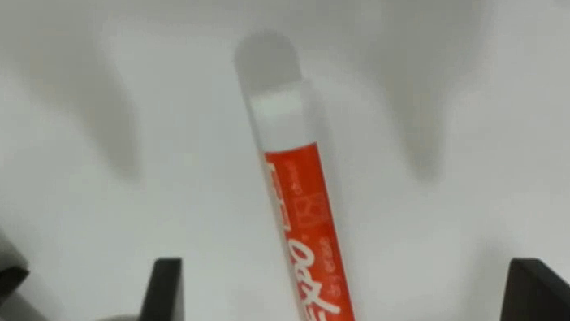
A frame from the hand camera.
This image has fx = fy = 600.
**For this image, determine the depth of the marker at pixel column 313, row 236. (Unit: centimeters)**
17.8 centimeters

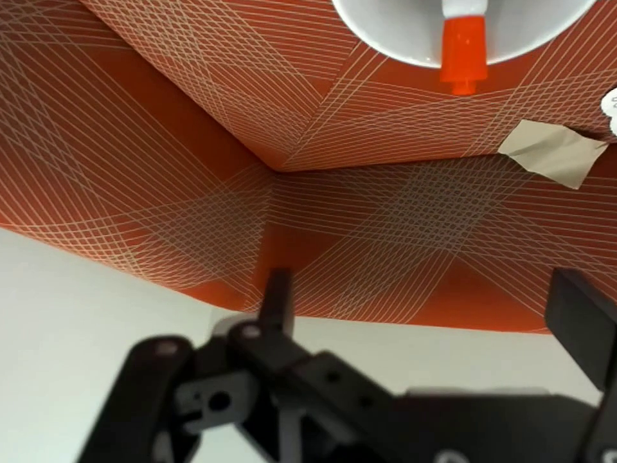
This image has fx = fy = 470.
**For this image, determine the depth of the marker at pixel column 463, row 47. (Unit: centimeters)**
20.8 centimeters

